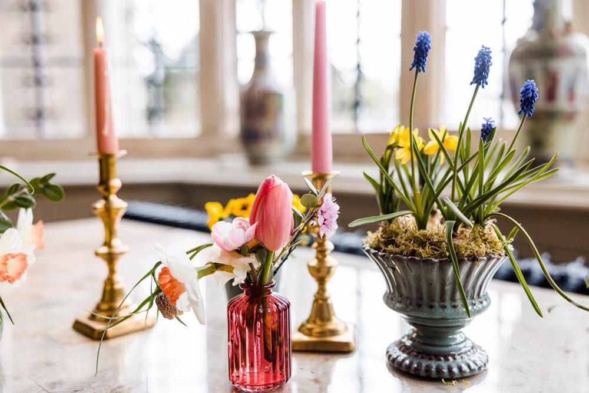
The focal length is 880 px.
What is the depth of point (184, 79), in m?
2.83
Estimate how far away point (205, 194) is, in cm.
250.8
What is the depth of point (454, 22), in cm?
209.7
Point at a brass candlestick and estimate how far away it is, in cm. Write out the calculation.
Location: (111, 258)
Endpoints: (109, 154), (111, 337)
Size in pixels = √((111 - 109)² + (337 - 154)²) = 183 px
Actual size ≈ 20.7 cm
Distance = focal length × actual size / size in pixels = 880 × 20.7 / 183 = 99.5 cm
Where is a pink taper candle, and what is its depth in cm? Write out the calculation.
Location: (103, 96)
Endpoints: (99, 16), (107, 152)
Size in pixels = √((107 - 99)² + (152 - 16)²) = 136 px
Actual size ≈ 15.1 cm
Distance = focal length × actual size / size in pixels = 880 × 15.1 / 136 = 97.7 cm
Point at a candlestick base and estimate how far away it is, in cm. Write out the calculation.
Location: (322, 304)
Endpoints: (318, 174), (324, 350)
Size in pixels = √((324 - 318)² + (350 - 174)²) = 176 px
Actual size ≈ 18.5 cm
Distance = focal length × actual size / size in pixels = 880 × 18.5 / 176 = 92.5 cm
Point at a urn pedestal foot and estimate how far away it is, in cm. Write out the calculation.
Location: (437, 356)
Endpoints: (386, 352), (487, 359)
Size in pixels = √((487 - 386)² + (359 - 352)²) = 101 px
Actual size ≈ 9.7 cm
Distance = focal length × actual size / size in pixels = 880 × 9.7 / 101 = 84.5 cm
